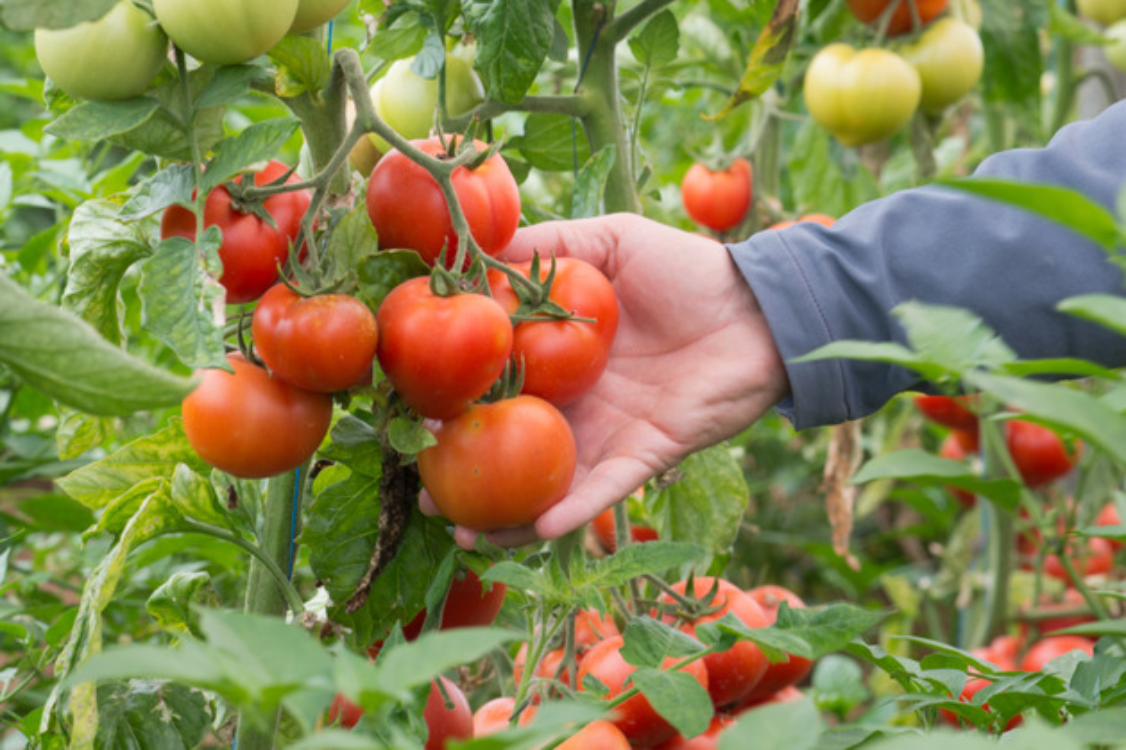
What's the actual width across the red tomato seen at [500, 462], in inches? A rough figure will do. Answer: Approximately 3in.
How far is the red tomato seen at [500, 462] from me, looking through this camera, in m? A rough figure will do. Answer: That's 0.90m.
